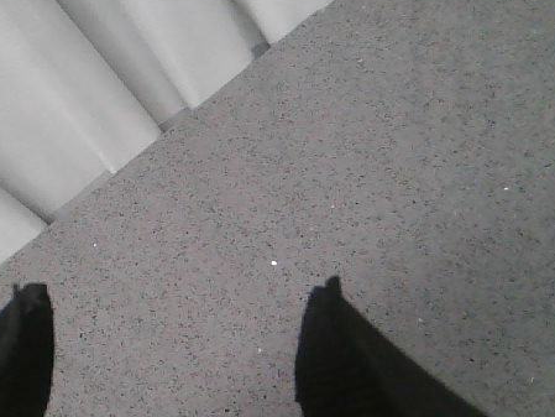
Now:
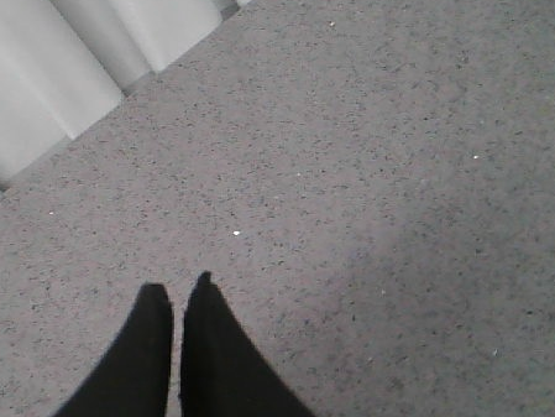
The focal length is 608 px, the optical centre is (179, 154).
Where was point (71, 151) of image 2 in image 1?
[111, 185]
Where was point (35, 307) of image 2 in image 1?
[82, 335]
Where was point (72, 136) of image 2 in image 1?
[112, 171]
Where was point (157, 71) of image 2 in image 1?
[192, 107]
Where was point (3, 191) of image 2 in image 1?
[48, 224]
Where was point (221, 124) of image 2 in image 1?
[256, 158]
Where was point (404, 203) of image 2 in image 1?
[438, 234]
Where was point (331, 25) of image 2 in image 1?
[360, 62]
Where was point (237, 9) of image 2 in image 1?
[268, 47]
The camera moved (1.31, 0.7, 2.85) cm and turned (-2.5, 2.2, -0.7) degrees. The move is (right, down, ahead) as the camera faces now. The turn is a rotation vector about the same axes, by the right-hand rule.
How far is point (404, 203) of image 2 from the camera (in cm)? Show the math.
In image 1: (438, 234)
Lens distortion: small
Corrected for the turn = (438, 234) rotated by (2.5, -2.2, 0.7) degrees = (409, 209)
Shift in y = 209 − 203 = 6 px, too small to triangulate
Depth ≈ 47.3 cm
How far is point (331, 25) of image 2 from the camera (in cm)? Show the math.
In image 1: (360, 62)
Lens distortion: small
Corrected for the turn = (360, 62) rotated by (2.5, -2.2, 0.7) degrees = (337, 38)
Shift in y = 38 − 25 = 13 px
Pixels from centre = 38 − 154 = -116 px
Depth = (focal length × move down − pixels from centre × move ahead) ÷ shift = (608 × 0.7 − (-116) × 2.85) ÷ 13 = (425.6 − (-330.6)) ÷ 13 = 756.2 ÷ 13 = 58.2 cm
